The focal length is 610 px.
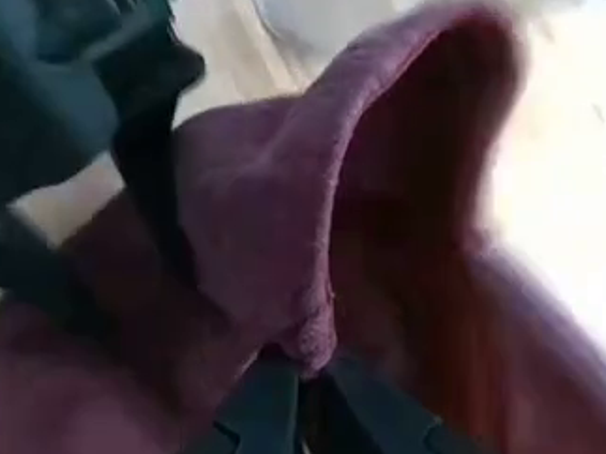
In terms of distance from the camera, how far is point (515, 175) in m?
0.239

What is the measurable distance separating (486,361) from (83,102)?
134 mm

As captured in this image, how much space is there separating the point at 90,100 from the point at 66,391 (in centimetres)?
10.3

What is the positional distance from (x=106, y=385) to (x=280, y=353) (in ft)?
0.318

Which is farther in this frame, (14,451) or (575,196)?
(575,196)

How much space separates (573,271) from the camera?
8.80 inches

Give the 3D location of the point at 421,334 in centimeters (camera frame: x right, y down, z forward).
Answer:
(3.5, 3.2, 18.2)

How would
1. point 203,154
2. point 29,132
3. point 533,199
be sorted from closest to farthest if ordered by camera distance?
point 29,132 < point 203,154 < point 533,199

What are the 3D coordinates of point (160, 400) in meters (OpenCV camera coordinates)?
(-0.042, 0.051, 0.173)

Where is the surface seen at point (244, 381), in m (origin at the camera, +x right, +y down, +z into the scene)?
(-0.008, 0.022, 0.086)

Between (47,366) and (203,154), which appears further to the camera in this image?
(47,366)

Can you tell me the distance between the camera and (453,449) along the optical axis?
0.068 m

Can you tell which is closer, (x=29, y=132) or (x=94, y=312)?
(x=29, y=132)

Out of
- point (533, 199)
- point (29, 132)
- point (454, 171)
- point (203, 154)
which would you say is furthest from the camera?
point (533, 199)

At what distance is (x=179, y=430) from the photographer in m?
0.169

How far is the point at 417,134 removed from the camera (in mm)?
160

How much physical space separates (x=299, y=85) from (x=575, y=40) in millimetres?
119

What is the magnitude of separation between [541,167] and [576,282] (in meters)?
0.047

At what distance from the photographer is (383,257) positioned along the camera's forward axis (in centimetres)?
18.2

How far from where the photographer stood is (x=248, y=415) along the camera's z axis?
74 mm

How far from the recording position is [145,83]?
13.9 cm

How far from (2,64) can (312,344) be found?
0.061 m

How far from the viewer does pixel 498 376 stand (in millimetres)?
180
